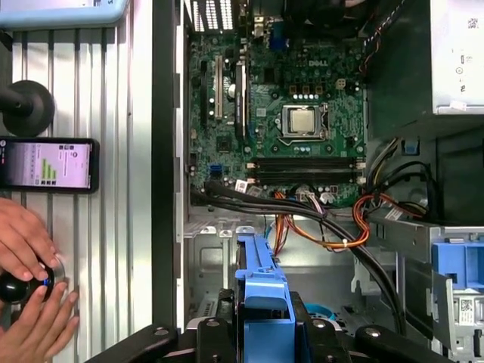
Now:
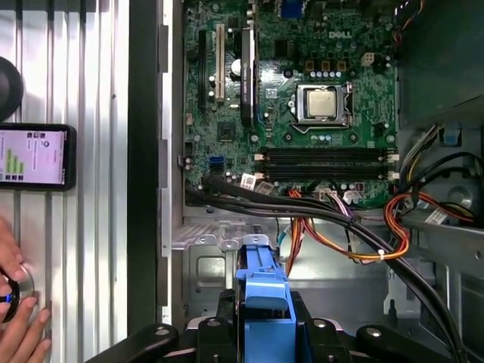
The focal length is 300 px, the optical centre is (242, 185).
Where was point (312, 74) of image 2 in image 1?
[295, 96]
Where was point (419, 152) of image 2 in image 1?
[383, 160]
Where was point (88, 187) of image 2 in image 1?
[108, 190]
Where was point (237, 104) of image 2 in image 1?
[233, 122]
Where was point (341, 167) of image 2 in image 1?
[318, 173]
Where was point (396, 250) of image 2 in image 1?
[357, 239]
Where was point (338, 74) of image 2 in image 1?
[316, 96]
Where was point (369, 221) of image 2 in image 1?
[341, 218]
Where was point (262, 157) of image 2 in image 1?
[253, 165]
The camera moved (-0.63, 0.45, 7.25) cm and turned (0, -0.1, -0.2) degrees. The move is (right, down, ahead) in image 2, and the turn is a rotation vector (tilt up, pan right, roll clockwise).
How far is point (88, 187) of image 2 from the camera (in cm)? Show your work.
In image 1: (108, 190)
Lens distortion: small
Corrected for the turn = (108, 190) rotated by (0, 0.1, 0.2) degrees = (109, 190)
Parallax in x = 109 - 88 = 21 px
Pixels from centre = 109 - 242 = -133 px
Depth = (focal length · move right - pixels from centre · move ahead) / parallax = (300 · (-0.63) - (-133) · 7.25) / 21 = (-189 - (-964.25)) / 21 = 775.25 / 21 = 36.9 cm
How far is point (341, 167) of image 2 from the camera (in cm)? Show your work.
In image 1: (318, 173)
Lens distortion: small
Corrected for the turn = (318, 173) rotated by (0, 0.1, 0.2) degrees = (319, 173)
Parallax in x = 319 - 341 = -22 px
Pixels from centre = 319 - 242 = 77 px
Depth = (focal length · move right - pixels from centre · move ahead) / parallax = (300 · (-0.63) - 77 · 7.25) / (-22) = (-189 - 558.25) / (-22) = -747.25 / (-22) = 34.0 cm
